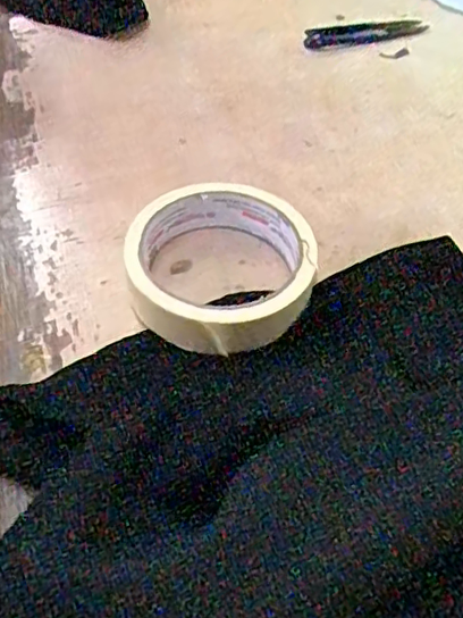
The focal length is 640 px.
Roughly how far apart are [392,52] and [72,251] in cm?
28.9

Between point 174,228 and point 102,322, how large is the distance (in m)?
0.07

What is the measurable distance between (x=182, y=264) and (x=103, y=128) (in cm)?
12.7

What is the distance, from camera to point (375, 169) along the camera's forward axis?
39.7 centimetres

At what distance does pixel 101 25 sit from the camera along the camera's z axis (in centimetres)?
53.9

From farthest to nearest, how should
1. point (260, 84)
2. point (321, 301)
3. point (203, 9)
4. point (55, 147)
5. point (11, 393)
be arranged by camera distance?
1. point (203, 9)
2. point (260, 84)
3. point (55, 147)
4. point (321, 301)
5. point (11, 393)

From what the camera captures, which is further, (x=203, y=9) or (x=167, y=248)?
(x=203, y=9)

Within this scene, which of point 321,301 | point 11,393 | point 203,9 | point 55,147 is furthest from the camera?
point 203,9

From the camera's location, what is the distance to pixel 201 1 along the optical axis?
19.57 inches

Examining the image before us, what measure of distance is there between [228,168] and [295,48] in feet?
0.45

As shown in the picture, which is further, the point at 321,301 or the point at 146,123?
the point at 146,123

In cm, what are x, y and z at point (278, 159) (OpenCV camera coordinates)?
(3.0, -9.5, 40.3)

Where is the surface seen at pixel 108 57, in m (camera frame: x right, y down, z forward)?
(-0.090, -0.184, 0.456)

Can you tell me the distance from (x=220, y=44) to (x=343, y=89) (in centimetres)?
10.2

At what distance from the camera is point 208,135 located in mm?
412

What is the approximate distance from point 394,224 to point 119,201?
0.527ft

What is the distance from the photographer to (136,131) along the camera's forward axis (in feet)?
1.35

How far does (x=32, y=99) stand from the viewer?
1.330 ft

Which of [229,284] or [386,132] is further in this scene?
[386,132]

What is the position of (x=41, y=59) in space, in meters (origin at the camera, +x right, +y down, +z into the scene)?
(-0.135, -0.177, 0.443)

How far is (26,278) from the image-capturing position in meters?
0.33

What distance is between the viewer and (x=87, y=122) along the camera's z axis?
41.1 cm

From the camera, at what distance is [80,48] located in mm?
455
